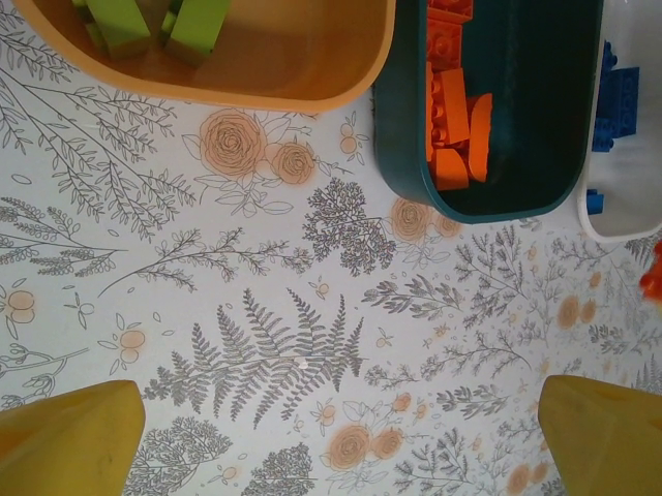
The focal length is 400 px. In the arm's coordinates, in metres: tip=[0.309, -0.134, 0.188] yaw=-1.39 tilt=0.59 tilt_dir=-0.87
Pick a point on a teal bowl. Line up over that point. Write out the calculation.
Teal bowl: at (532, 52)
Going straight down, the gripper lands at: (193, 265)
Gap right in the image ≈ 0.259 m
Gap up in the image ≈ 0.147 m
Image right, in the arm's axes = (cos(yaw), sin(yaw)) = (cos(-1.39), sin(-1.39)) = (0.180, -0.984)
Image up, in the arm's axes = (-sin(yaw), cos(yaw)) = (0.984, 0.180)
Move = gap right · image right + gap up · image up = 0.259 · (0.180, -0.984) + 0.147 · (0.984, 0.180) = (0.191, -0.228) m
Goal = tip + move = (0.309, -0.134) + (0.191, -0.228) = (0.500, -0.362) m
Distance to move = √(0.191² + (-0.228)²) = 0.297 m
Lined up already (within 0.02 m)? 0.297 ≥ 0.02, so no
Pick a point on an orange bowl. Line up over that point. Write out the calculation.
Orange bowl: at (295, 56)
Going straight down, the gripper lands at: (193, 265)
Gap right in the image ≈ 0.067 m
Gap up in the image ≈ 0.125 m
Image right, in the arm's axes = (cos(yaw), sin(yaw)) = (cos(-1.39), sin(-1.39)) = (0.180, -0.984)
Image up, in the arm's axes = (-sin(yaw), cos(yaw)) = (0.984, 0.180)
Move = gap right · image right + gap up · image up = 0.067 · (0.180, -0.984) + 0.125 · (0.984, 0.180) = (0.135, -0.043) m
Goal = tip + move = (0.309, -0.134) + (0.135, -0.043) = (0.444, -0.177) m
Distance to move = √(0.135² + (-0.043)²) = 0.142 m
Lined up already (within 0.02 m)? 0.142 ≥ 0.02, so no
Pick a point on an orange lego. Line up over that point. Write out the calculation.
Orange lego: at (445, 35)
Going straight down, the gripper lands at: (193, 265)
Gap right in the image ≈ 0.172 m
Gap up in the image ≈ 0.147 m
Image right, in the arm's axes = (cos(yaw), sin(yaw)) = (cos(-1.39), sin(-1.39)) = (0.180, -0.984)
Image up, in the arm's axes = (-sin(yaw), cos(yaw)) = (0.984, 0.180)
Move = gap right · image right + gap up · image up = 0.172 · (0.180, -0.984) + 0.147 · (0.984, 0.180) = (0.176, -0.143) m
Goal = tip + move = (0.309, -0.134) + (0.176, -0.143) = (0.485, -0.277) m
Distance to move = √(0.176² + (-0.143)²) = 0.227 m
Lined up already (within 0.02 m)? 0.227 ≥ 0.02, so no
